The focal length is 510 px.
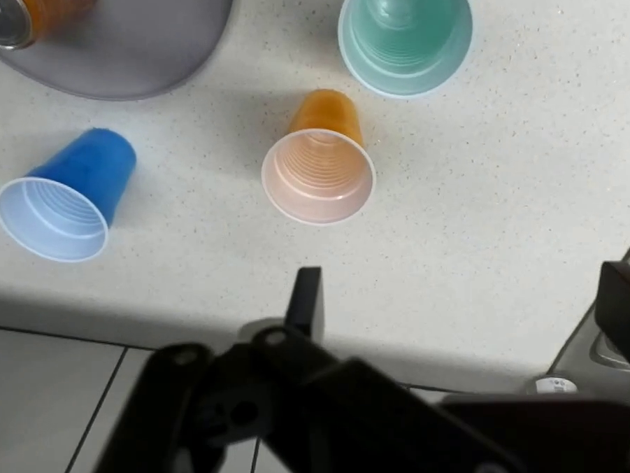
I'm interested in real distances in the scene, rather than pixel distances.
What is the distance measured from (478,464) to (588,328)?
26.60 inches

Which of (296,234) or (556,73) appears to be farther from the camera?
(296,234)

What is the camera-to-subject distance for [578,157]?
49.8 centimetres

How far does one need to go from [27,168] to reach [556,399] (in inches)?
24.11

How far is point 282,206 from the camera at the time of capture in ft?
1.442

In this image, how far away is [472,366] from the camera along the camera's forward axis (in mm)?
718

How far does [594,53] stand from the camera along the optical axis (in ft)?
1.431

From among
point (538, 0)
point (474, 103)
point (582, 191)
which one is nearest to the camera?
point (538, 0)

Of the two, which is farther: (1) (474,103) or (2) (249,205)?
(2) (249,205)

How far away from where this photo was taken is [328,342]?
715mm

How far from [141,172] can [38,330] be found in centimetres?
34.2

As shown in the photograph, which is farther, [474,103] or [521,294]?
[521,294]

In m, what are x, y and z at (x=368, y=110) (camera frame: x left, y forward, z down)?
(-0.053, 0.496, -0.122)

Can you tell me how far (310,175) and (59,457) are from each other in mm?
468

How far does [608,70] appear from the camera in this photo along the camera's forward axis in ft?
1.456

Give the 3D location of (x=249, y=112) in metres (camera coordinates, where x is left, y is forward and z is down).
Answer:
(0.064, 0.512, -0.122)

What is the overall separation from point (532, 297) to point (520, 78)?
289 millimetres

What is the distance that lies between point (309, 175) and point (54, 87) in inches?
10.45

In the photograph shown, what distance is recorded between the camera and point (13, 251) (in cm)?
66.6

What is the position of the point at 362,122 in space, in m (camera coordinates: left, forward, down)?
(-0.047, 0.504, -0.113)

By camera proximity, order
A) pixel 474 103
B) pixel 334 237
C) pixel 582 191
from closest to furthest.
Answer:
pixel 474 103 → pixel 582 191 → pixel 334 237

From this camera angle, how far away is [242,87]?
0.497 m

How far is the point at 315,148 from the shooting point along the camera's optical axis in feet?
1.527
